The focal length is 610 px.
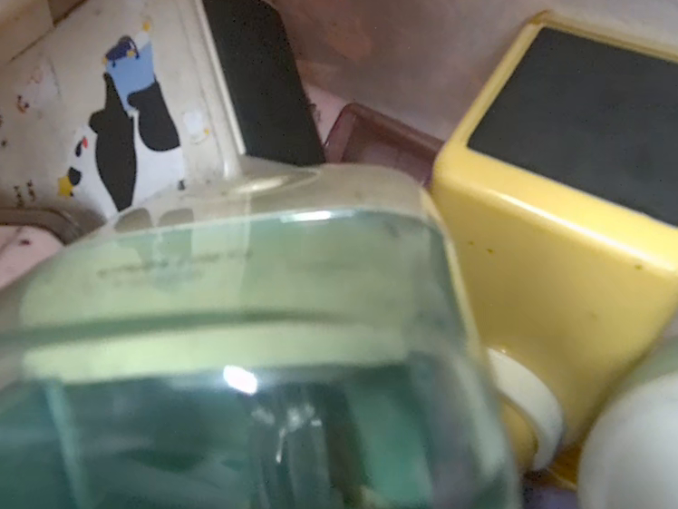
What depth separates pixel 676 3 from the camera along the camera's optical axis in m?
0.13

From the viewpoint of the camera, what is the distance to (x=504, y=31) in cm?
14.9

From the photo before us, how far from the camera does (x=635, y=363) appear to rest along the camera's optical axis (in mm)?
126

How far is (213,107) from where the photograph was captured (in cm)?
12.2

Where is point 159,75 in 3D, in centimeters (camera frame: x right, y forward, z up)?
(-3.8, 12.4, 3.5)

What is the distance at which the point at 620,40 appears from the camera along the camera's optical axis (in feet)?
0.45

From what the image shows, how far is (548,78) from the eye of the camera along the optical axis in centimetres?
12.9

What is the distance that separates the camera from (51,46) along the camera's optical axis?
0.428 feet

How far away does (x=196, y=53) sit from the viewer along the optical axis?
0.12 meters

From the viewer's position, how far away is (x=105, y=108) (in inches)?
5.04
